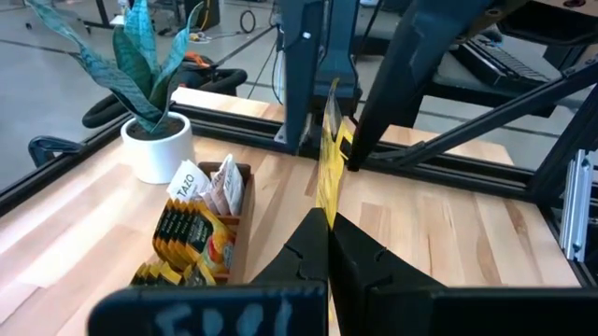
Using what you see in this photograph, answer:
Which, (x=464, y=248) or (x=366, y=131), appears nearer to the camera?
(x=366, y=131)

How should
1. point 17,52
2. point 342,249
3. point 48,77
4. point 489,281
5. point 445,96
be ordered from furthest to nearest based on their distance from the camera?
point 17,52 → point 48,77 → point 445,96 → point 489,281 → point 342,249

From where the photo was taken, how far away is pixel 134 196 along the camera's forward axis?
433 mm

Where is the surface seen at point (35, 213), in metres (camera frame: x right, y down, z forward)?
(-0.351, 0.056, 0.395)

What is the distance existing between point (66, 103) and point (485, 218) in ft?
9.890

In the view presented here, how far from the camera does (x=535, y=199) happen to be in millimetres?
476

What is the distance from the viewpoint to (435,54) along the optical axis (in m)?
0.099

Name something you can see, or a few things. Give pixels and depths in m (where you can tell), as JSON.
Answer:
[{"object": "yellow tea sachet", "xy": [329, 154]}, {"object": "brown wooden tray", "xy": [232, 201], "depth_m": 0.364}]

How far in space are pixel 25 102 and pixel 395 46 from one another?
322.7 cm

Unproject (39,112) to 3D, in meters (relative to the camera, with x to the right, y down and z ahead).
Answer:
(-2.000, -0.445, 2.285)

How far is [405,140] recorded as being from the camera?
1.993 ft

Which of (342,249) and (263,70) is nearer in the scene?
(342,249)

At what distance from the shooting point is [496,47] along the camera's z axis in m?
0.879

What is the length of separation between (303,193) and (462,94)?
535 millimetres

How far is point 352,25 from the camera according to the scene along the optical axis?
0.403 meters

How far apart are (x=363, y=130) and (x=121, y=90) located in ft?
1.206

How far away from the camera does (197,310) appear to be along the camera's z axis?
3.6cm

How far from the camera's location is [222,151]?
1.758ft
